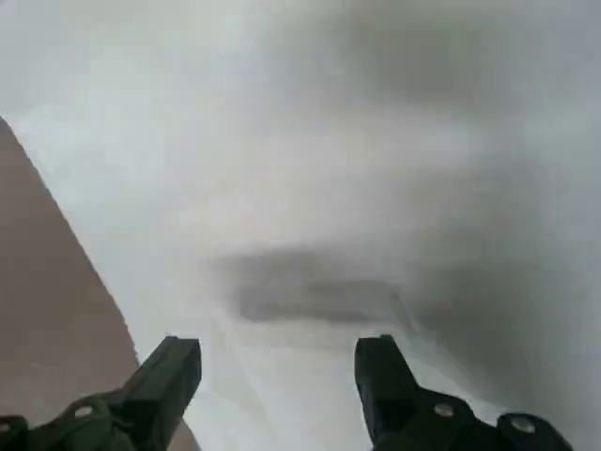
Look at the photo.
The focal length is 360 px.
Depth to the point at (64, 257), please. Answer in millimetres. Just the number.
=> 241
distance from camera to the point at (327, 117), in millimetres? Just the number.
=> 134
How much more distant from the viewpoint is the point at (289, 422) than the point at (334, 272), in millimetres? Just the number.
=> 63
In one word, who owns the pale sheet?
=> Unknown
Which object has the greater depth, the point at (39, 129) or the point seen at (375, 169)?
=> point at (39, 129)
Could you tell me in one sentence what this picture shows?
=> Two black gripper fingers reach in from the bottom of the view over a pale, slightly creased sheet with soft shadows on it, with a brown surface showing at the left.
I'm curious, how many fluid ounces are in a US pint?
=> 16 fluid ounces
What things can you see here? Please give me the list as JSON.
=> ["pale creased sheet", "brown surface", "two black gripper fingers"]
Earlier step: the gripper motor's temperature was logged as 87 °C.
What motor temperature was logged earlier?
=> 87 °C
